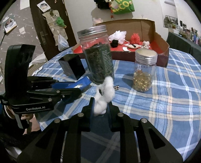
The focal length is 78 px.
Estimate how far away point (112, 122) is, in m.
0.07
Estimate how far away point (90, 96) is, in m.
0.17
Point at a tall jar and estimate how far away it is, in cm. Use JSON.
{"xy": [97, 55], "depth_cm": 13.6}
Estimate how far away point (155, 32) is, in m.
0.25
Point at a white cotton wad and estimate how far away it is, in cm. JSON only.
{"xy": [105, 94], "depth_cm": 11.3}
